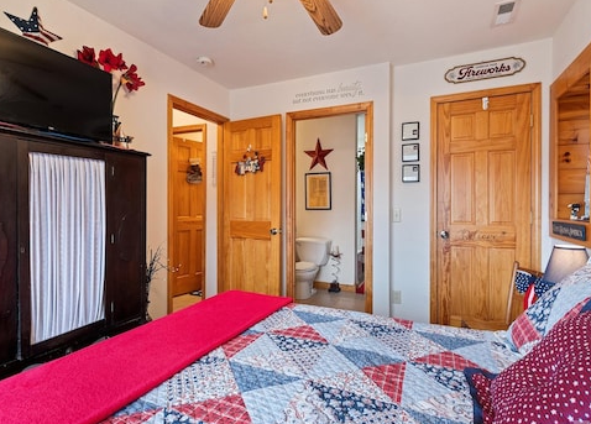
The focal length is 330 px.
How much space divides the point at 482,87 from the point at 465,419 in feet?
9.43

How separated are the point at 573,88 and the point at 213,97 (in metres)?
3.14

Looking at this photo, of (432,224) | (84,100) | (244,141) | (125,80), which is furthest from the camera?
(244,141)

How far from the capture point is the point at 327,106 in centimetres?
337

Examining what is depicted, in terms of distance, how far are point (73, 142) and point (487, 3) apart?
2.73 meters

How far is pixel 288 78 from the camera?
138 inches

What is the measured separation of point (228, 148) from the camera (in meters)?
3.81

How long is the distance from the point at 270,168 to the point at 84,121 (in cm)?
179

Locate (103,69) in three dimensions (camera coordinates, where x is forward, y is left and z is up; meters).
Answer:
(2.36, 1.35, 1.00)

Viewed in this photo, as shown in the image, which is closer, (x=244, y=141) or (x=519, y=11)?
(x=519, y=11)

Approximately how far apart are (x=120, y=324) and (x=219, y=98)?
2.51 metres

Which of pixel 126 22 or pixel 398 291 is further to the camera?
pixel 398 291

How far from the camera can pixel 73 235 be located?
1.87 m

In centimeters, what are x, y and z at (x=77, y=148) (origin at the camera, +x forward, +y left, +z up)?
(188, 122, 35)

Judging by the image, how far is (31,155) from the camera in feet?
5.52

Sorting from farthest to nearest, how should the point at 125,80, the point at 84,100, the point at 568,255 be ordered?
the point at 125,80 → the point at 84,100 → the point at 568,255

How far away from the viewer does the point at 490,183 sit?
2.84 metres

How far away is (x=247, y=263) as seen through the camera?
3672mm

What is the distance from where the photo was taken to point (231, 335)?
4.56ft

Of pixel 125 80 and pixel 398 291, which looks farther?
pixel 398 291

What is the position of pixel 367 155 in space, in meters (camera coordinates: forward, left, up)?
(3.19, -0.71, 0.55)

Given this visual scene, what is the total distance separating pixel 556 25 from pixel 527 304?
2.17 m

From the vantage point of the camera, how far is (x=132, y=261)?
2.22m
